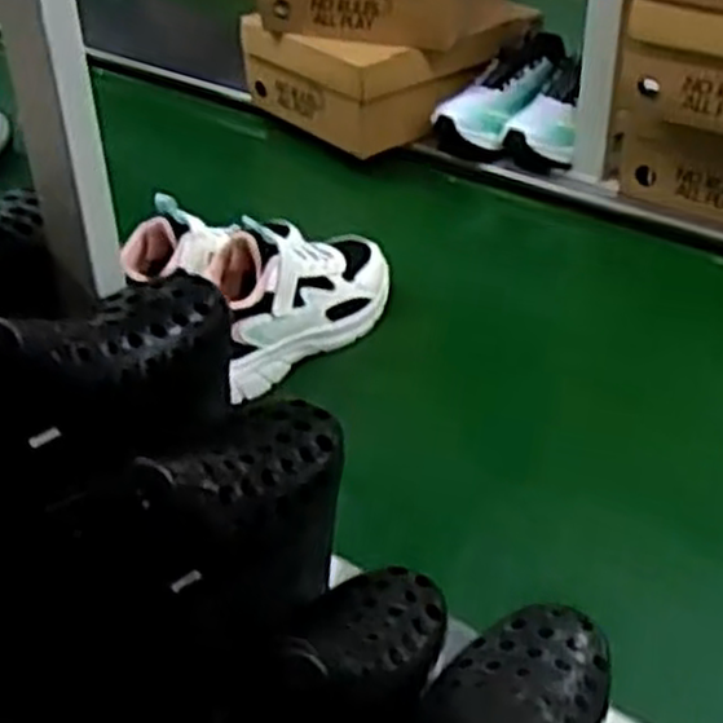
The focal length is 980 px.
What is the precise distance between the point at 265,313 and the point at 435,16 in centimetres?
47.5

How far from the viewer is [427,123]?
3.836ft

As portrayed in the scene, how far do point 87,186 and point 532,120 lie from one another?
0.699 metres

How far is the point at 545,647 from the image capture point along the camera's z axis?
0.431 meters

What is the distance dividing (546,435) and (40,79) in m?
0.459

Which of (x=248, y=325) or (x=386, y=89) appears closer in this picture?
(x=248, y=325)

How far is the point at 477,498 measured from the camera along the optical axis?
73.0 cm

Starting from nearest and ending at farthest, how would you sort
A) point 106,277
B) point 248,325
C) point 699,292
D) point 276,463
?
point 276,463
point 106,277
point 248,325
point 699,292

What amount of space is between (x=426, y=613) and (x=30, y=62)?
332 mm

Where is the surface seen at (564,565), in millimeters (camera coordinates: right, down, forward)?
(147, 147, 702)

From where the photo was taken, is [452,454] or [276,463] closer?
[276,463]

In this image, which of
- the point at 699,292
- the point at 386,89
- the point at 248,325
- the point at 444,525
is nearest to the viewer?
the point at 444,525

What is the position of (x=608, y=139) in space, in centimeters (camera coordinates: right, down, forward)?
(27.5, -24.7, 105.7)

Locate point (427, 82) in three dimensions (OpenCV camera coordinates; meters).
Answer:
(0.079, -0.330, 1.140)

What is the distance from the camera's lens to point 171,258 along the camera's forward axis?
847 millimetres

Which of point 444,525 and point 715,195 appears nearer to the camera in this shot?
point 444,525

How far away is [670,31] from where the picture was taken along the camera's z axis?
879mm

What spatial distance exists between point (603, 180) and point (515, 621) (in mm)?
738

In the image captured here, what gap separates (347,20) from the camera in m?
1.127

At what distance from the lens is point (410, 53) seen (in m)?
1.104

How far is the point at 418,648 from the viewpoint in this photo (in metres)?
0.459

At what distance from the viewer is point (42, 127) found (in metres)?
0.509

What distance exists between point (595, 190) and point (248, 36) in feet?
1.544
